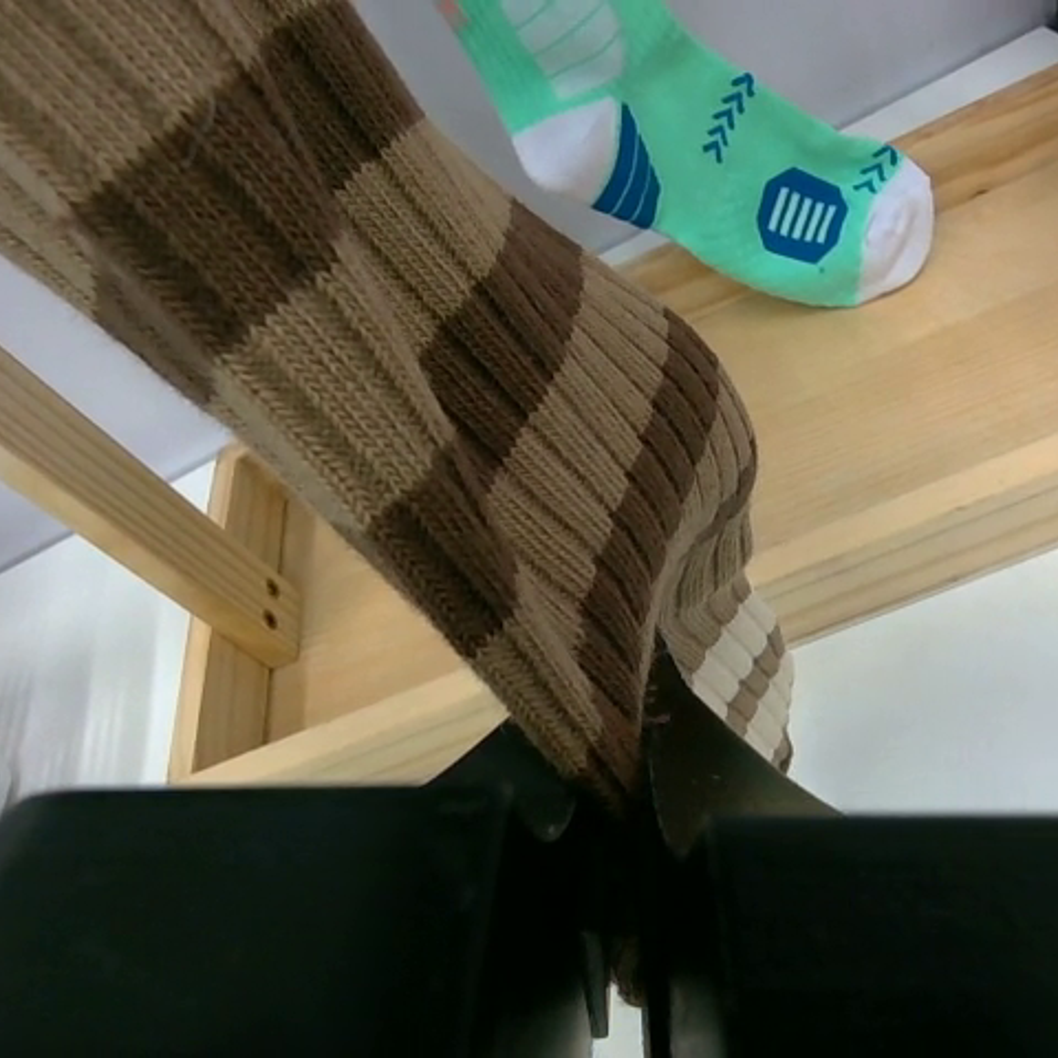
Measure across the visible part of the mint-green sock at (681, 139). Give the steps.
Real span ≈ 8.8 cm
Edges: (640, 226), (722, 57)
Span in the image = √((722 - 640)² + (226 - 57)²) = 188 px
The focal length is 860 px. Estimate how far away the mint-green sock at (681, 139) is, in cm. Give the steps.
Distance = focal length × real span / span in the image = 860 × 8.8 / 188 = 40.3 cm
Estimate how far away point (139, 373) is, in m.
0.592
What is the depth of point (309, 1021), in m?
0.030
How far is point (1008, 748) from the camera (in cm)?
30.9
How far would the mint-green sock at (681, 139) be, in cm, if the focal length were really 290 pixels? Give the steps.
Distance = focal length × real span / span in the image = 290 × 8.8 / 188 = 13.6 cm
